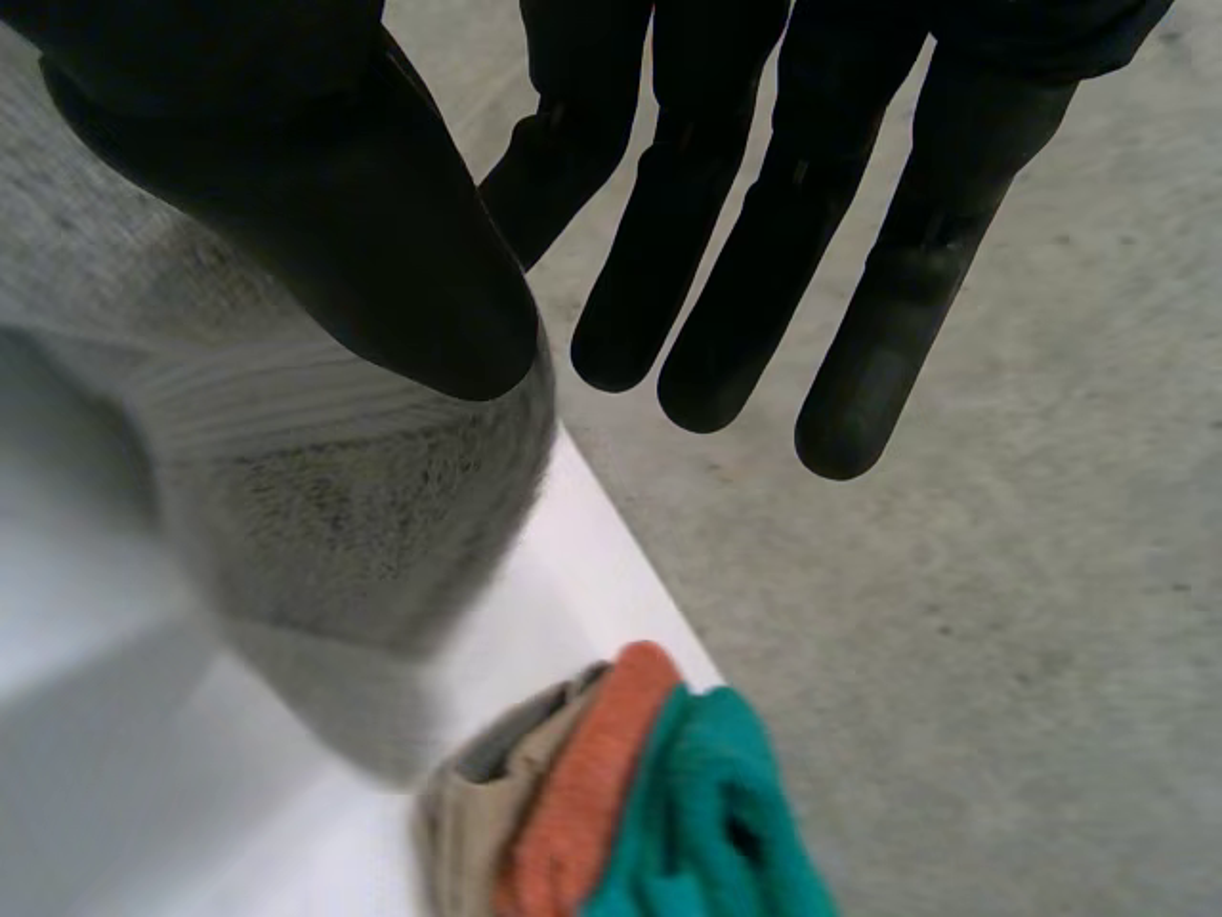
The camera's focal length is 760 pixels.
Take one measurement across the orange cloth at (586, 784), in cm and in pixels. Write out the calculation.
True size ~ 3.5 cm
Edges: (554, 768), (624, 803)
Size in the image = sqrt((624 - 554)**2 + (803 - 768)**2) = 78 px
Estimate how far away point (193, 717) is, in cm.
31.0
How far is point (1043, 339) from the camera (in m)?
0.596
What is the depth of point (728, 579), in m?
0.730
